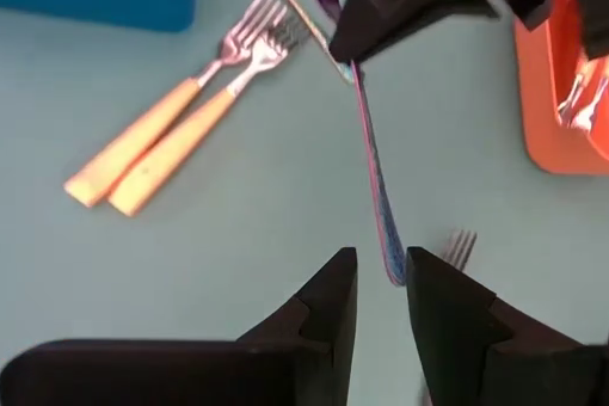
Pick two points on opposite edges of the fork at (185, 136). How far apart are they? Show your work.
Actual size ≈ 19.8 cm
Edges: (116, 208), (298, 21)
Apparent size = √((298 − 116)² + (208 − 21)²) = 261 px
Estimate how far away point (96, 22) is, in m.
0.27
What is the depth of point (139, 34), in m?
0.28
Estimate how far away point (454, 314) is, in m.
0.07
